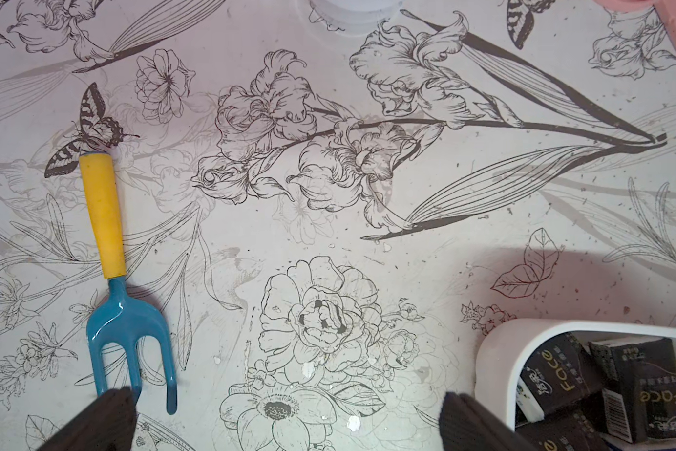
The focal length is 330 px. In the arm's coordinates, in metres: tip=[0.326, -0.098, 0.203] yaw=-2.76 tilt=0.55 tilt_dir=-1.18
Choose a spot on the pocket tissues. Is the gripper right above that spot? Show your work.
Pocket tissues: at (642, 394)
Where the gripper would land: (295, 304)
Offset right in the picture ≈ 0.245 m
Offset up in the picture ≈ -0.053 m
Picture right, in the arm's axes = (cos(yaw), sin(yaw)) = (cos(-2.76), sin(-2.76)) = (-0.928, -0.372)
Picture up, in the arm's axes = (-sin(yaw), cos(yaw)) = (0.372, -0.928)
Move = offset right × picture right + offset up × picture up = 0.245 × (-0.928, -0.372) + (-0.053) × (0.372, -0.928) = (-0.247, -0.042) m
Goal = tip + move = (0.326, -0.098) + (-0.247, -0.042) = (0.079, -0.140) m
Distance to move = √((-0.247)² + (-0.042)²) = 0.251 m
Lined up (within 0.02 m)? 0.251 ≥ 0.02, so no
